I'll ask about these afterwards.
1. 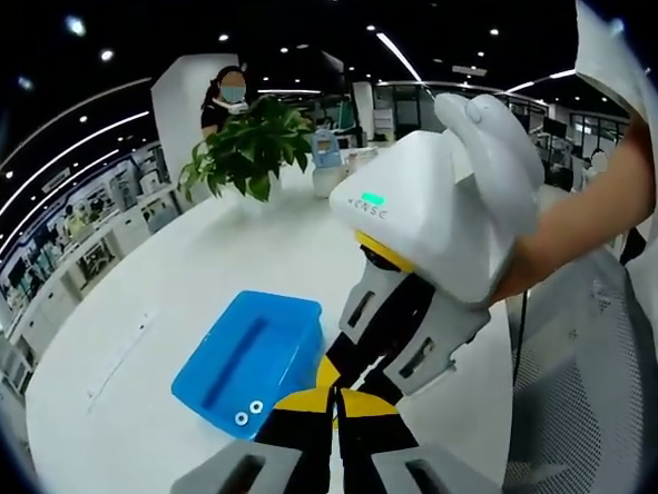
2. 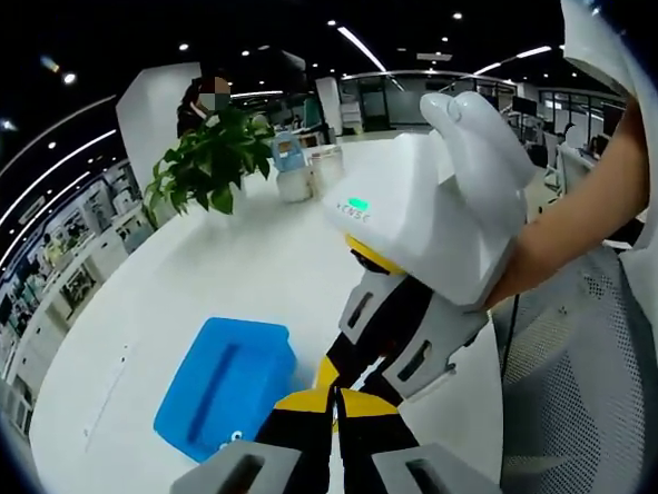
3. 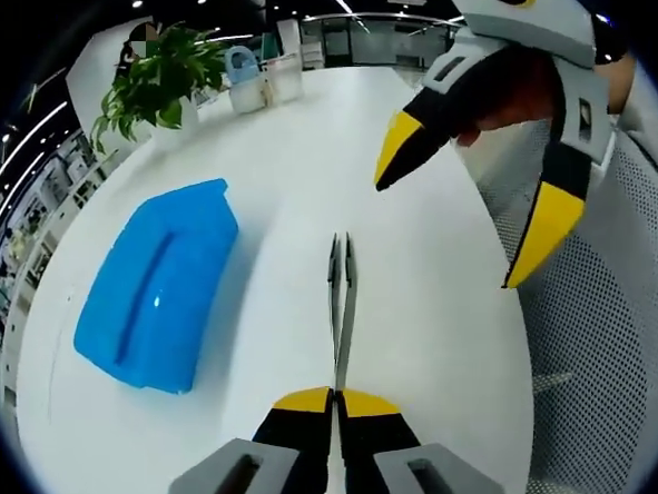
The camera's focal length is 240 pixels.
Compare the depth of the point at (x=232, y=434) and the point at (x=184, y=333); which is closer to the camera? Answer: point at (x=232, y=434)
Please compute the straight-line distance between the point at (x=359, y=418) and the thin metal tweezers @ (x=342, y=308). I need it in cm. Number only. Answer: 8.4
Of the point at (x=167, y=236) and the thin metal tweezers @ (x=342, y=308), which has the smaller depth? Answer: thin metal tweezers @ (x=342, y=308)
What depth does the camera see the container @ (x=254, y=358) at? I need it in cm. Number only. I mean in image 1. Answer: 26.1
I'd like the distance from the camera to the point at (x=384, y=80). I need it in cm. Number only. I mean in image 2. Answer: 425.0
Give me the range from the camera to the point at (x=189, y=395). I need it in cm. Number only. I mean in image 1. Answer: 19.0
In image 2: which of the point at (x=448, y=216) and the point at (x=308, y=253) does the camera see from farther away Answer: point at (x=308, y=253)
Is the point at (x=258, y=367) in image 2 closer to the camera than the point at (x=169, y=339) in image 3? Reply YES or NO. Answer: NO
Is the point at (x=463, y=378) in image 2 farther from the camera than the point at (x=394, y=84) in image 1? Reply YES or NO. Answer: NO
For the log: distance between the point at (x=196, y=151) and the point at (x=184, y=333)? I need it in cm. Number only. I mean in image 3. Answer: 42.6
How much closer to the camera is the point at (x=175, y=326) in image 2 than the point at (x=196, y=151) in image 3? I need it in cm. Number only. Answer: 7.0
